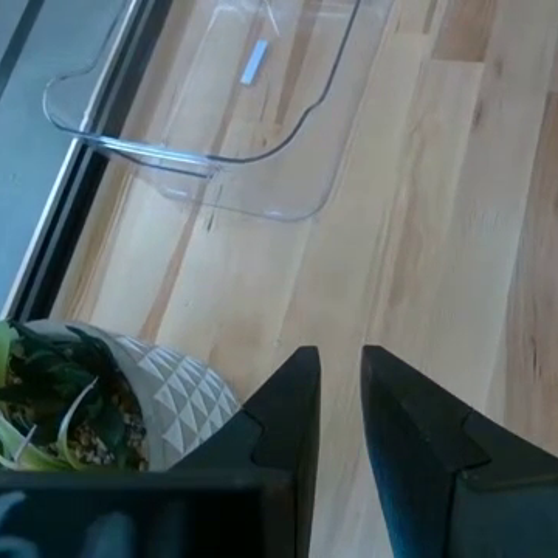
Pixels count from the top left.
### Find: distance between gripper tips and the plant at 31,406. Roughly is fine. Say it as you would aloud.
One hundred thirty-six millimetres

